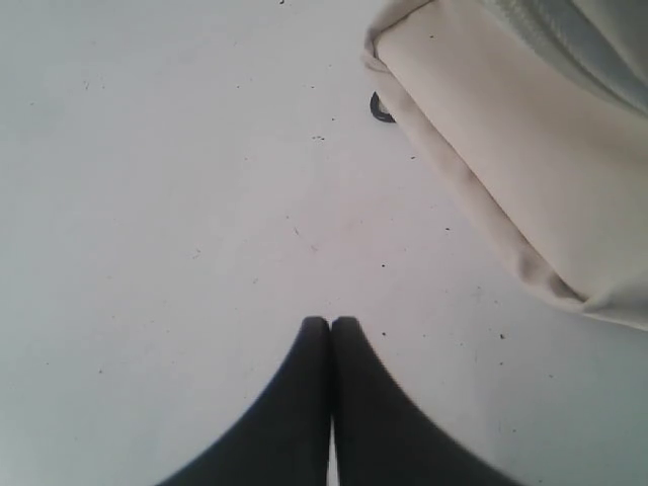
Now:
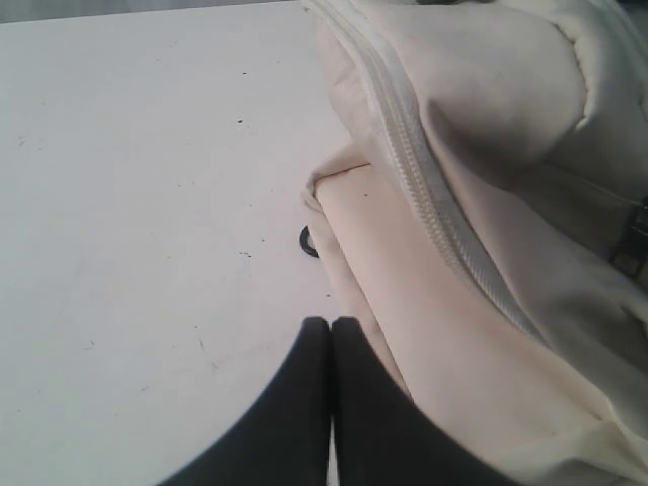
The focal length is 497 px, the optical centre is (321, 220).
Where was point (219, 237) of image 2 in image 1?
[287, 127]
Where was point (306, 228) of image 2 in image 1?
[374, 94]
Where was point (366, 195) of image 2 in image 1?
[432, 38]
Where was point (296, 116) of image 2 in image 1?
out of view
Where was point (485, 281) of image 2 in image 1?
[590, 60]
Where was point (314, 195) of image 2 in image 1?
[375, 56]
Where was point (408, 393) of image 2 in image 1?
[519, 233]
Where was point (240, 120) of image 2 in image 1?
[283, 2]
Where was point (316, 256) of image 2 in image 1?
[391, 121]
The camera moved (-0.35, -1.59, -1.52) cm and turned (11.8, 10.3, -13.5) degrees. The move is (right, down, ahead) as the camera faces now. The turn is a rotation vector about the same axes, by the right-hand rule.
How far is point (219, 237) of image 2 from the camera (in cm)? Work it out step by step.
Match in image 1: (287, 127)
Lens distortion: small
Without the rotation = (287, 127) rotated by (-11.8, -10.3, 13.5) degrees = (208, 213)
Disparity in y = 213 - 237 = -24 px
Pixels from centre = 213 - 220 = -7 px
Depth = (focal length × move down - pixels from centre × move ahead) / disparity = (497 × (-1.59) - (-7) × (-1.52)) / (-24) = (-790.23 - 10.64) / (-24) = -800.87 / (-24) = 33.4 cm
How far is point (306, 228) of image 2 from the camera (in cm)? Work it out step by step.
Match in image 1: (374, 94)
Lens distortion: small
Without the rotation = (374, 94) rotated by (-11.8, -10.3, 13.5) degrees = (300, 204)
Disparity in y = 204 - 228 = -24 px
Pixels from centre = 204 - 220 = -16 px
Depth = (focal length × move down - pixels from centre × move ahead) / disparity = (497 × (-1.59) - (-16) × (-1.52)) / (-24) = (-790.23 - 24.32) / (-24) = -814.55 / (-24) = 33.9 cm
